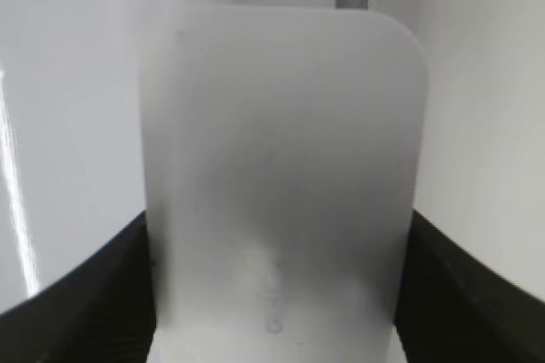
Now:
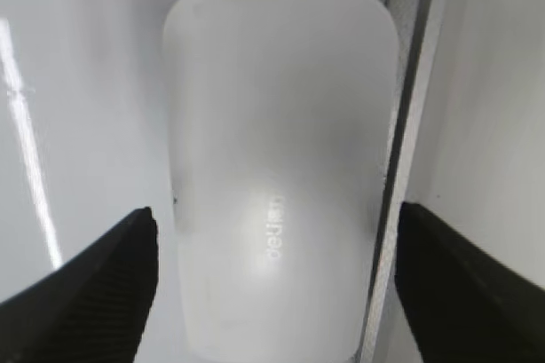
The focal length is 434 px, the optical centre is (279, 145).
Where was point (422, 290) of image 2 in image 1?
on the gripper
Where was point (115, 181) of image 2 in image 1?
[129, 133]
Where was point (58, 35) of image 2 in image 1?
[92, 13]
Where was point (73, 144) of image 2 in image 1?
[97, 101]
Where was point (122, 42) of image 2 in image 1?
[141, 19]
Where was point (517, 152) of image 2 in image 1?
[442, 111]
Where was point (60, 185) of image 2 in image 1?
[84, 137]
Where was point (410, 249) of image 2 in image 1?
on the gripper
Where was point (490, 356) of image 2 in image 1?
on the gripper
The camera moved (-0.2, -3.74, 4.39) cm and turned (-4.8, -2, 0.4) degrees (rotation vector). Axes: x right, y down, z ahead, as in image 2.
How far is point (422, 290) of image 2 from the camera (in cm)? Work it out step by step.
Same point in image 1: it moves with the camera, so can't triangulate
Estimated depth ≈ 10.4 cm
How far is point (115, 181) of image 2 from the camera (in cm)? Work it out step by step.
Same point in image 1: (129, 133)
Lens distortion: small
Without the rotation = (129, 133) rotated by (4.8, 2, -0.4) degrees = (145, 98)
Shift in y = 98 - 181 = -83 px
Pixels from centre = 98 - 145 = -47 px
Depth = (focal length × move down - pixels from centre × move ahead) / shift = (434 × (-3.74) - (-47) × 4.39) / (-83) = (-1623.16 - (-206.33)) / (-83) = -1416.83 / (-83) = 17.1 cm
